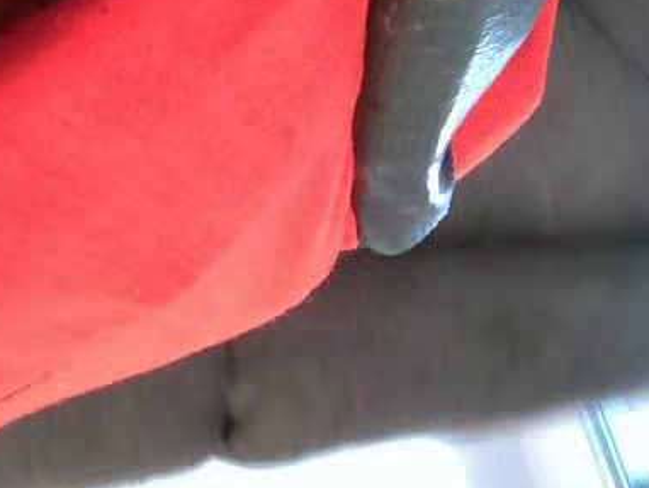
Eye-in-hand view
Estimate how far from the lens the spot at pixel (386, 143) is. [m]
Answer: About 0.070 m
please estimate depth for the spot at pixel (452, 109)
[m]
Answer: About 0.065 m
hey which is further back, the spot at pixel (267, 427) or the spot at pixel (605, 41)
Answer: The spot at pixel (605, 41)
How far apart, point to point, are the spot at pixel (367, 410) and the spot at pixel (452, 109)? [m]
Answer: About 0.659 m
